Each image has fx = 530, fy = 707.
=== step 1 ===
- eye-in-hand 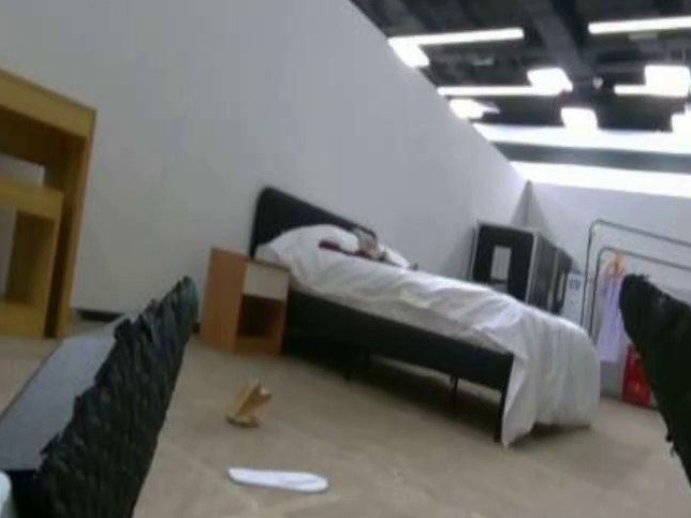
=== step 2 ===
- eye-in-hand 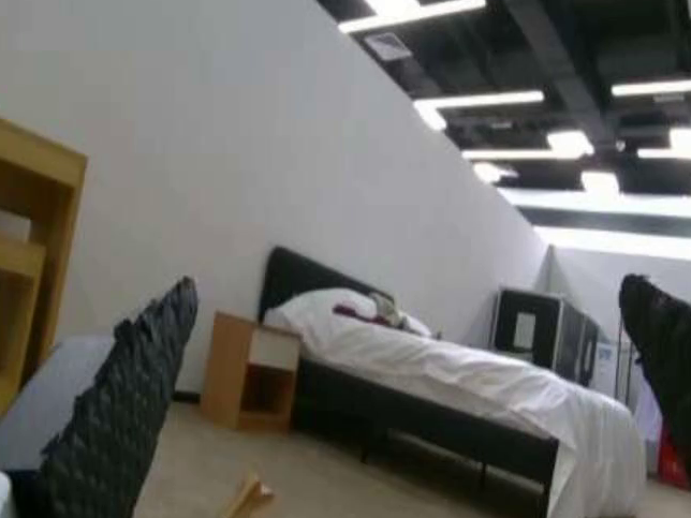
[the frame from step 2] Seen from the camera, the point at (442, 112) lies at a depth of 26.5 feet.
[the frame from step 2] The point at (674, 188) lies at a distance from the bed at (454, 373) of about 22.8 feet.
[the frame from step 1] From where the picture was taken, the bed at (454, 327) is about 8.8 feet away.
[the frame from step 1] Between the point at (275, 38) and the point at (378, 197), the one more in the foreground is the point at (275, 38).
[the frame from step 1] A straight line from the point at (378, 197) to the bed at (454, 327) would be 7.5 feet long.
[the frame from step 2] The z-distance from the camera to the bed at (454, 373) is 8.0 feet.
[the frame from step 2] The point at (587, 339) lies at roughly 18.4 feet from the camera.
